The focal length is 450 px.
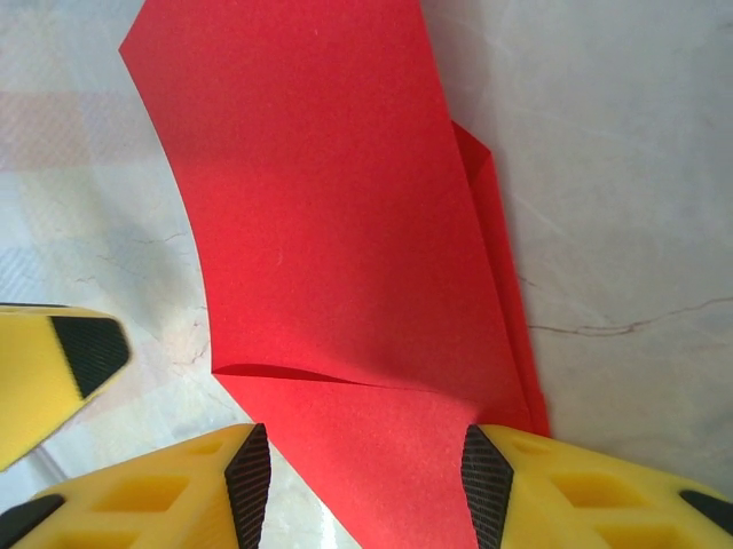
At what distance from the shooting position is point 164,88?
5.03 inches

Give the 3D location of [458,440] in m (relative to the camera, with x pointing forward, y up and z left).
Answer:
(0.094, -0.034, -0.020)

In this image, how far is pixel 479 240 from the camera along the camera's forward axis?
0.255ft

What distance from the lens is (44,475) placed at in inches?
19.83

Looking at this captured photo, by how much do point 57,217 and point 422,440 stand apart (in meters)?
0.222

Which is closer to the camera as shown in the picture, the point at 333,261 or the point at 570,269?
the point at 570,269

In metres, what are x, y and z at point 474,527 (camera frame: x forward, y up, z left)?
(0.088, -0.050, -0.022)

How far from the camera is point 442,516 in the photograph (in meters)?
0.102

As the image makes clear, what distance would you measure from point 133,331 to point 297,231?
135mm

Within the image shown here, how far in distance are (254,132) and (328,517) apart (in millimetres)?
115

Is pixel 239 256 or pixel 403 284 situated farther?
pixel 239 256

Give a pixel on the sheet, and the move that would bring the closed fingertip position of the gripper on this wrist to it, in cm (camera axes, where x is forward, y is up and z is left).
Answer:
(332, 229), offset (0.6, 4.5, 0.8)

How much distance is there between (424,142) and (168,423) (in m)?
0.187

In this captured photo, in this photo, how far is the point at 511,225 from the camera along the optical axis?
7.5cm

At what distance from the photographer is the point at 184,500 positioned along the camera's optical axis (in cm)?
6.2

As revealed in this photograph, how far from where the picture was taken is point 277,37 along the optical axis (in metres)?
0.093

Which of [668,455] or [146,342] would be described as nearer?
[668,455]

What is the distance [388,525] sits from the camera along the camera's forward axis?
116 millimetres
